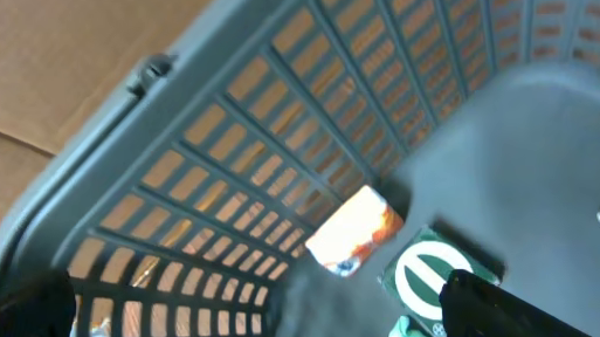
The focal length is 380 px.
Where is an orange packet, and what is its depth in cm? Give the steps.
Location: (364, 221)
Edges: (320, 264), (386, 202)
Apparent size = sqrt((386 - 320)^2 + (264 - 202)^2) = 91 px
Real size ≈ 7.3 cm
Depth = focal length * real size / apparent size = 380 * 7.3 / 91 = 30.5 cm
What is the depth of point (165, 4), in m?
0.308
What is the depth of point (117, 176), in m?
0.208
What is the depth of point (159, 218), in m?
0.243
